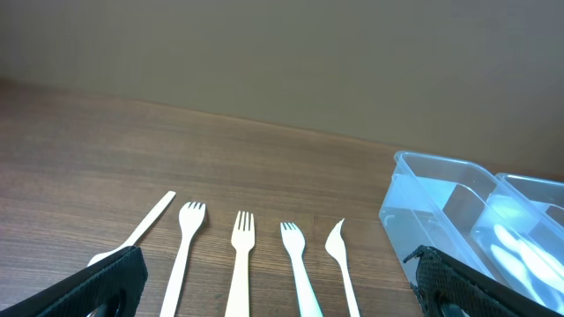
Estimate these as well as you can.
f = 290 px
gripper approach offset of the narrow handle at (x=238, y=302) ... 104mm.
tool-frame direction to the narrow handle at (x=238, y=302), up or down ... Down.
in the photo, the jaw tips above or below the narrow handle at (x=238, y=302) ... Above.
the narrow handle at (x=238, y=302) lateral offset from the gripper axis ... Left 39mm.
